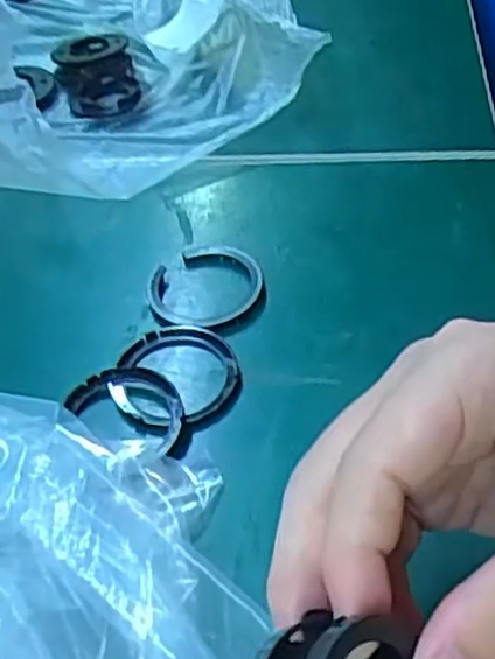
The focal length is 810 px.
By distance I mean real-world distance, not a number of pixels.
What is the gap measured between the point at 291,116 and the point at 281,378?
0.582ft

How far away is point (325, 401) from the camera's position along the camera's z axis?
0.317m

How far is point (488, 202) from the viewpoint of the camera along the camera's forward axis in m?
0.389

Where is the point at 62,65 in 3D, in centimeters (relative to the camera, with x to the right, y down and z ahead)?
(-9.9, -14.2, 47.5)

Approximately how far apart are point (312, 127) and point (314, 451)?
279 mm

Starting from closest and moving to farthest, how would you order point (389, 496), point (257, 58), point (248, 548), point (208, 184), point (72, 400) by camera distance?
point (389, 496), point (248, 548), point (72, 400), point (208, 184), point (257, 58)

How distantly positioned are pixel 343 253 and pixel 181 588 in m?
0.186

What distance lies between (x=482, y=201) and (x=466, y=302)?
7.3cm

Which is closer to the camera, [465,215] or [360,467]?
[360,467]

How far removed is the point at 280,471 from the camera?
296 mm

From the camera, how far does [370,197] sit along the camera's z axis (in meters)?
0.402

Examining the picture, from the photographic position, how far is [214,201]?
0.404 metres

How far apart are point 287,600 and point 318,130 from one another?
311 millimetres

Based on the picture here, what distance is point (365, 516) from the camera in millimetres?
168

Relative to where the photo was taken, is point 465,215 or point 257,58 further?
point 257,58

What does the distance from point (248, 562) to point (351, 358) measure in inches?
3.95

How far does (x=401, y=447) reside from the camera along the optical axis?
172 millimetres

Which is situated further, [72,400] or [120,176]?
[120,176]

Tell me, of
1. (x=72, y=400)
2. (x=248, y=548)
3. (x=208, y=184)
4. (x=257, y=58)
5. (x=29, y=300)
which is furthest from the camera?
(x=257, y=58)

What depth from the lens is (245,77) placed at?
1.513 ft

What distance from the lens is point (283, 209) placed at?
1.299ft

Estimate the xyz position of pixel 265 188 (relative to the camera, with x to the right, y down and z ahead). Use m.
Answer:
(0.010, -0.068, 0.409)

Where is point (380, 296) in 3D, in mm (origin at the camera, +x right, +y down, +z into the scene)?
(58, -13, 350)
